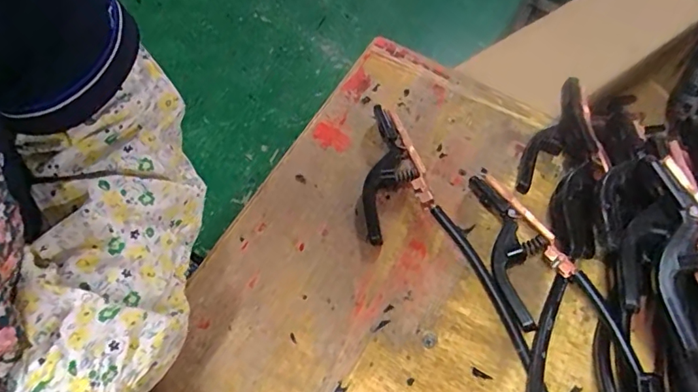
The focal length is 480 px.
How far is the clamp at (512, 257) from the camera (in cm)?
35.8
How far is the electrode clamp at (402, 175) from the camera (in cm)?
38.5
